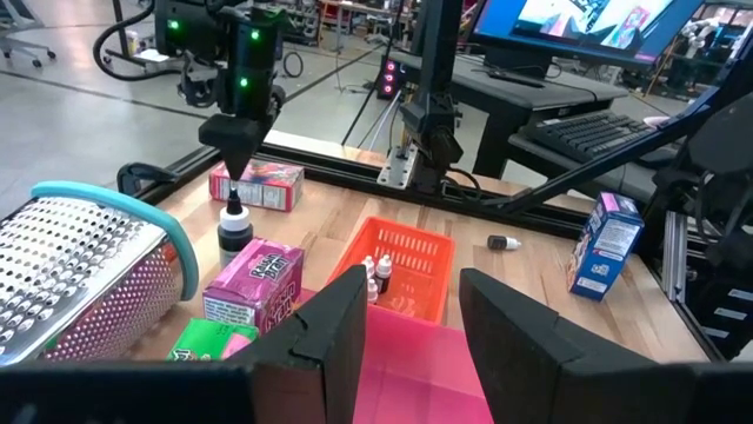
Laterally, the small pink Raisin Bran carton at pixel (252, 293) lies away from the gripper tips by 9.3 centimetres left.
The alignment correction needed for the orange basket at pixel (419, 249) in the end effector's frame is 3.8 centimetres right and 14.6 centimetres down.
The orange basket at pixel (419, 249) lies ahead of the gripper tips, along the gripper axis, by 33.8 centimetres.
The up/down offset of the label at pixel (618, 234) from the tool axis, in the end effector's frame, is 11.9 centimetres down.
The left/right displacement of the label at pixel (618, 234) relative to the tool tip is 27.2 centimetres right.
